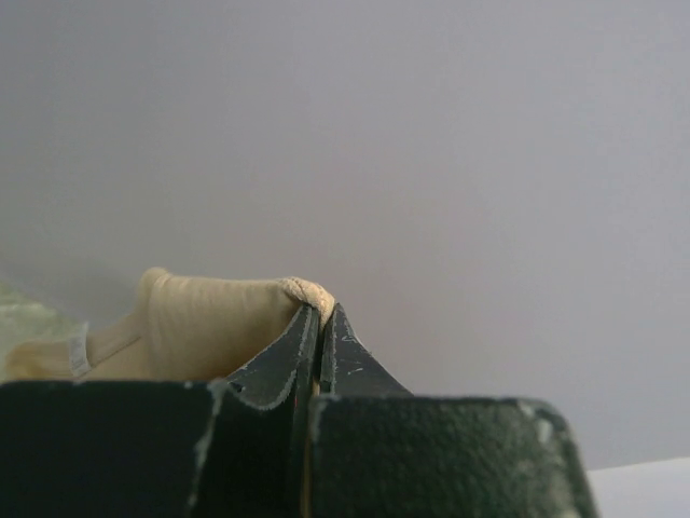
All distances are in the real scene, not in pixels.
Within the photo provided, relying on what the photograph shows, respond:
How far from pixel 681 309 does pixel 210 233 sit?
53.1 centimetres

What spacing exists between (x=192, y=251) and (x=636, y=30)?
421 mm

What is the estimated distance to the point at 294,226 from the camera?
1.364 feet

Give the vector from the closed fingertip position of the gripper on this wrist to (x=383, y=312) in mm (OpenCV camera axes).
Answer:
(54, 43, 359)

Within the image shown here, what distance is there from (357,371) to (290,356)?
17mm

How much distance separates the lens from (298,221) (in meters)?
0.412

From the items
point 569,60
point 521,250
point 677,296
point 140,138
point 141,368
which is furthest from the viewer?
point 677,296

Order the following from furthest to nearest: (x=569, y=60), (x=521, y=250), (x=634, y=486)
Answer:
(x=634, y=486)
(x=521, y=250)
(x=569, y=60)

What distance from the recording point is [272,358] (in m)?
0.093

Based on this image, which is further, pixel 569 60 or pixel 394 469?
pixel 569 60

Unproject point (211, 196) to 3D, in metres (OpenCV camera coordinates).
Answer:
(-0.124, -0.061, 0.396)

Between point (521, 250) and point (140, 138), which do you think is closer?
point (140, 138)

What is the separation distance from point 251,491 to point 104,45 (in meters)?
0.349

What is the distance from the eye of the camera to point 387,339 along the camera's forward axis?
0.548 m

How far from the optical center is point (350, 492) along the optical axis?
0.095 ft

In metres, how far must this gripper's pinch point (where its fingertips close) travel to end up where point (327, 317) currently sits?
0.020

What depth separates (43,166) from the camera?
0.382 m

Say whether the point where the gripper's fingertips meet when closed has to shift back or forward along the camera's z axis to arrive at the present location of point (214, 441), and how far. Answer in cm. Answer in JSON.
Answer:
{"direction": "back", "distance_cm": 11.3}

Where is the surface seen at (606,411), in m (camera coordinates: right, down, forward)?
(0.420, 0.239, 0.667)

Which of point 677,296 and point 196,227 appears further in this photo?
point 677,296

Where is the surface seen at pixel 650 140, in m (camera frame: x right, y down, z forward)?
(0.244, -0.096, 0.331)

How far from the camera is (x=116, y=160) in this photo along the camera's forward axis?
1.220 ft

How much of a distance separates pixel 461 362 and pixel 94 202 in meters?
0.483

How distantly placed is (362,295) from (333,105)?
0.229 meters

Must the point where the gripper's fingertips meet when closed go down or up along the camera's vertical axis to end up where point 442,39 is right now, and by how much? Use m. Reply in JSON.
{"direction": "up", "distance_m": 0.169}

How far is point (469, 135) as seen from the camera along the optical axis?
33.6 centimetres

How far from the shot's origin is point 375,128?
0.336 metres
